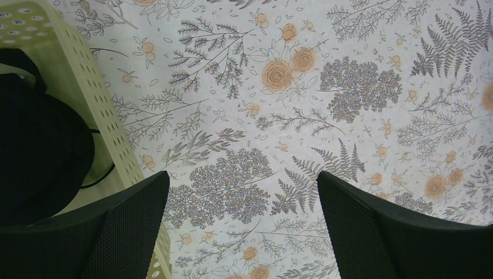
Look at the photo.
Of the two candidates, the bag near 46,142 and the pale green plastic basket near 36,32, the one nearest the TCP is the bag.
